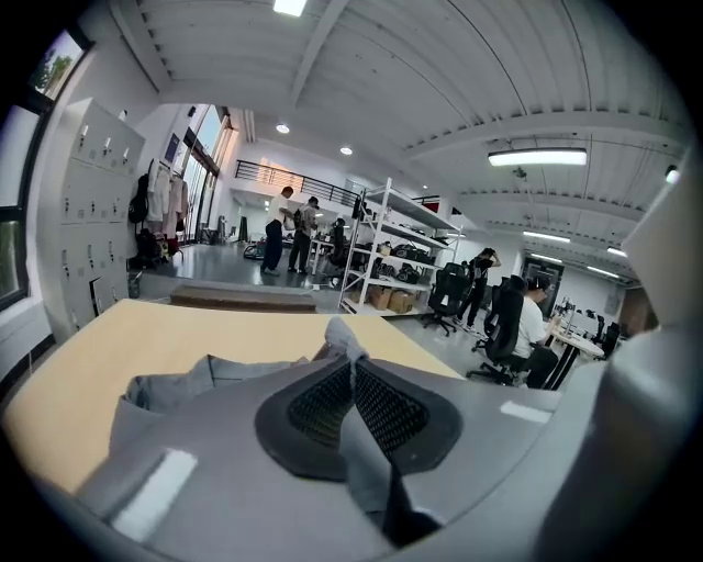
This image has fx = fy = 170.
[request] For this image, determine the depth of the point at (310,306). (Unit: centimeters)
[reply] Its depth is about 213.6 centimeters.
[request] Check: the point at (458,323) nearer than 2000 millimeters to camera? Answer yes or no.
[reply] No.
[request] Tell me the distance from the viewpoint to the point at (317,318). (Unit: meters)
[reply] I'd say 0.591 meters.
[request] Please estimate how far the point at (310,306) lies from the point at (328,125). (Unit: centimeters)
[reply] ~281.4 centimeters
